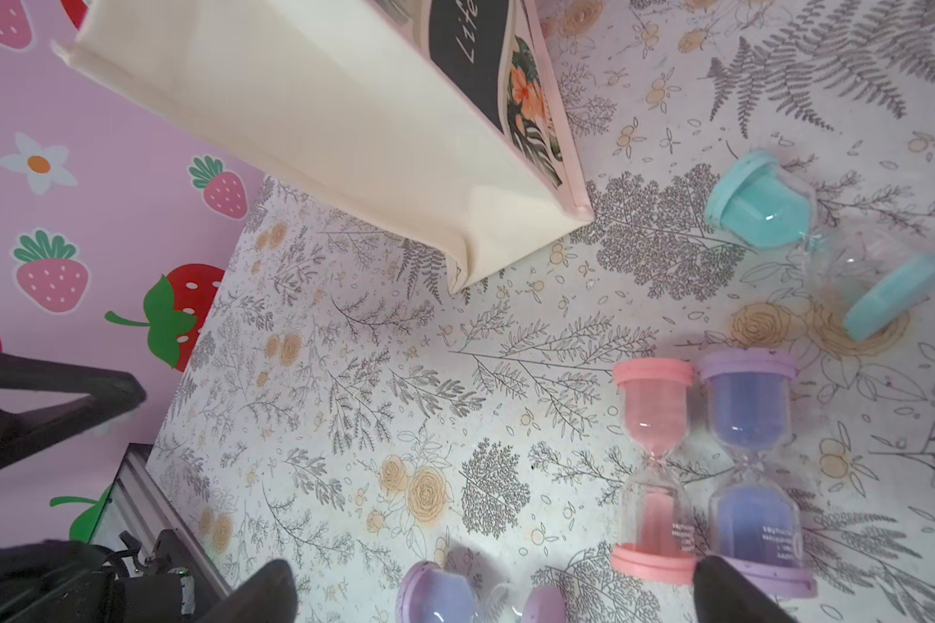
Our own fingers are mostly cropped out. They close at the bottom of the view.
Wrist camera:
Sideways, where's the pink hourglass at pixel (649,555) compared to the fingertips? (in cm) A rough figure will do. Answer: right 8
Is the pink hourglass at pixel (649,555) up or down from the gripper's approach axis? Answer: down
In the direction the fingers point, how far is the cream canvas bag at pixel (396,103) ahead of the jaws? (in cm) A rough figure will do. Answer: 19
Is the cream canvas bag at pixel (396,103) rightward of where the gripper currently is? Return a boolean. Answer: false
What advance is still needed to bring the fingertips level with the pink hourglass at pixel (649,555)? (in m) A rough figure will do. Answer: 0.07
